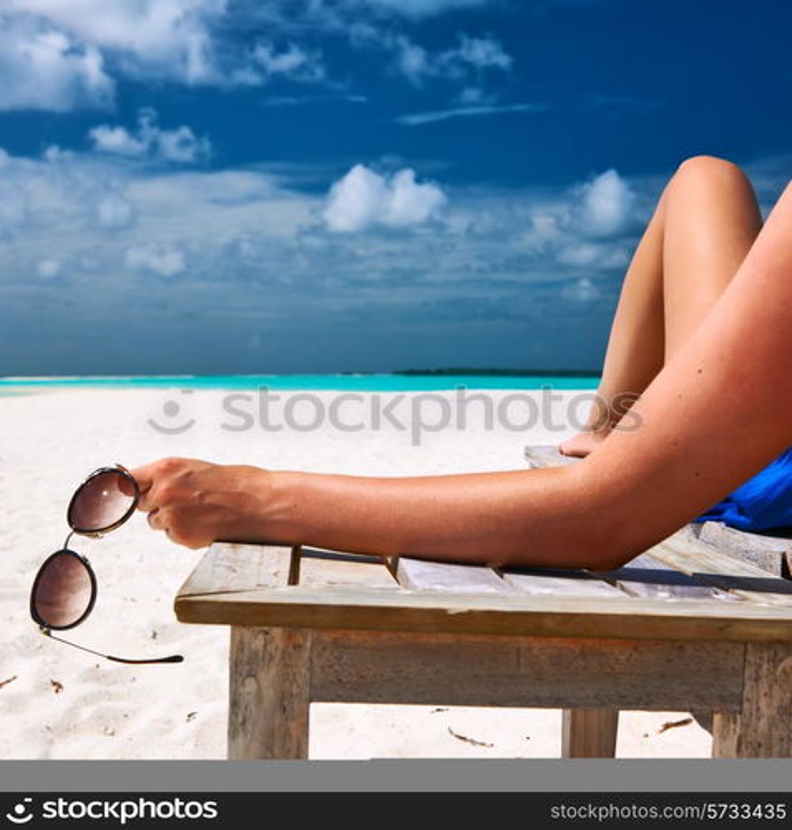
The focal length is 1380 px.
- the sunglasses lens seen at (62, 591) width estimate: 2.2 in
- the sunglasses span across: 5.4 in
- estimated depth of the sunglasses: 41.0 in
